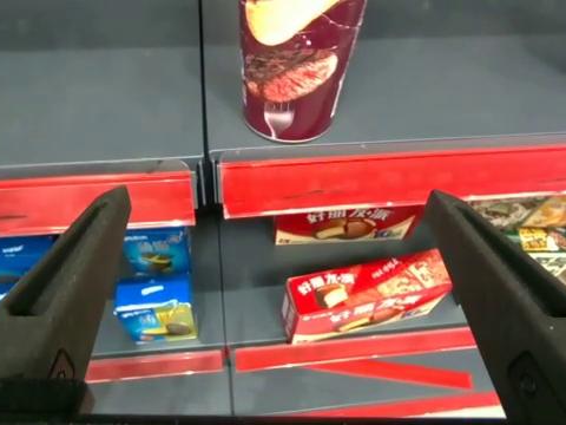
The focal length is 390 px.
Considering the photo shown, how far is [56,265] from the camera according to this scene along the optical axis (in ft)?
0.279

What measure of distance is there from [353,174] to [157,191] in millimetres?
132

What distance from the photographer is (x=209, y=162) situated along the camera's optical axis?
25.8 cm

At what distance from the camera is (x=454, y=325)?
0.613 meters

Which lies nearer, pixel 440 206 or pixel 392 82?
pixel 440 206

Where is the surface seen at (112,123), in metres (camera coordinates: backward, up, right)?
(-0.263, 0.063, -0.121)

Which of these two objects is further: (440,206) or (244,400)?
(244,400)

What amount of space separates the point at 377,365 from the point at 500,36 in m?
0.715

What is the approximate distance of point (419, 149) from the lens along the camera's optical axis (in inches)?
10.64

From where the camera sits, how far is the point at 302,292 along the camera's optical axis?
0.509 m

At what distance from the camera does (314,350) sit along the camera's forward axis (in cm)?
58.5

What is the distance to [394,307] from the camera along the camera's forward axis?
0.554 m

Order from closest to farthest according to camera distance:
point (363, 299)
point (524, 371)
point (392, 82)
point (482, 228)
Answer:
point (524, 371), point (482, 228), point (392, 82), point (363, 299)

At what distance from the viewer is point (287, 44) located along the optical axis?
0.678ft

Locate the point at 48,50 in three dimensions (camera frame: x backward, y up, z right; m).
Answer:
(-0.312, 0.139, -0.200)

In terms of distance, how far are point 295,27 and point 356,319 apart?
43.9 centimetres

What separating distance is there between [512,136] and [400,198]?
8.8 cm
